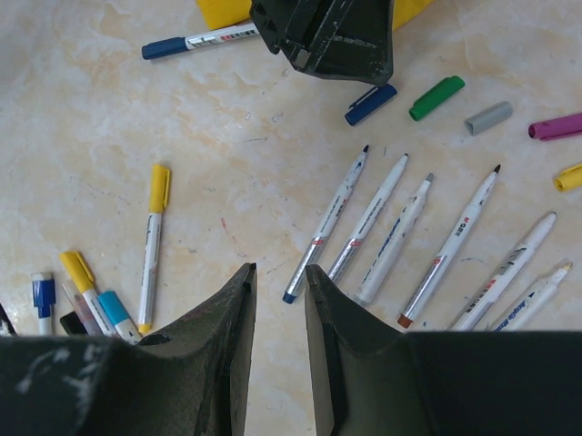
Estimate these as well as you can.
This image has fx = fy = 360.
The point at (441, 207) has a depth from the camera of 26.4 centimeters.
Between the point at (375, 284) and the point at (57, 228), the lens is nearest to the point at (375, 284).
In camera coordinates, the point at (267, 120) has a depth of 29.5 centimeters.
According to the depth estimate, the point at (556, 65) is 25.6 centimeters from the camera.
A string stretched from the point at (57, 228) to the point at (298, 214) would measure 22.6 centimeters.
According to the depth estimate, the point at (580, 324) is 24.1 centimeters from the camera.
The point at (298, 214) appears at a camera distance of 28.4 centimeters.
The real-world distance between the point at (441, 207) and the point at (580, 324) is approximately 12.0 centimeters.
